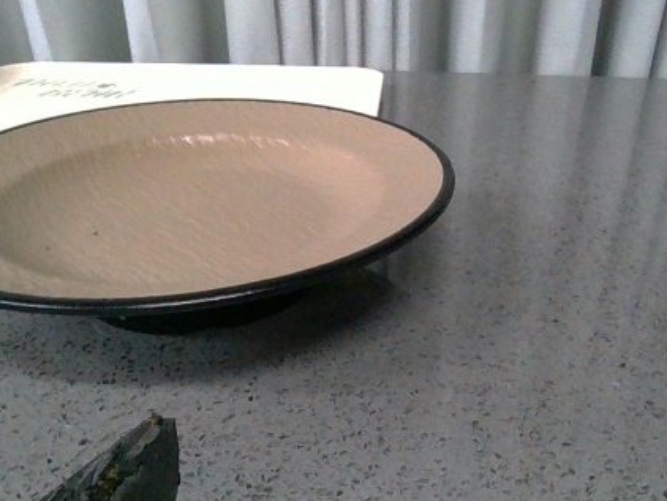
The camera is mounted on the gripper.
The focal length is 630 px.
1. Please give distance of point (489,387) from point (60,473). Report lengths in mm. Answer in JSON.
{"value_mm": 140}
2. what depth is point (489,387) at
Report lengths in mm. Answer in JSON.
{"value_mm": 216}
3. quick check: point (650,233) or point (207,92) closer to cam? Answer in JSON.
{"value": "point (650,233)"}
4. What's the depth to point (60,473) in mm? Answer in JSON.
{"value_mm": 185}
